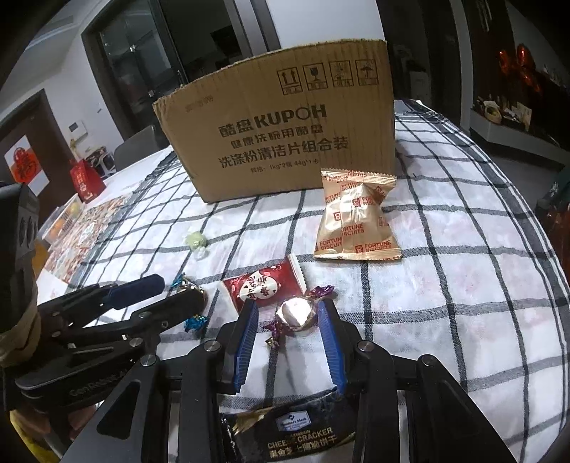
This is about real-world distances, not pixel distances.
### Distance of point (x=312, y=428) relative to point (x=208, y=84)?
25.7 cm

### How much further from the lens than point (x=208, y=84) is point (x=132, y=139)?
54.7 cm

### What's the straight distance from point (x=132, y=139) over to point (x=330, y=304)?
103.0 cm

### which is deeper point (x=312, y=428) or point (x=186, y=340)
Point (x=186, y=340)

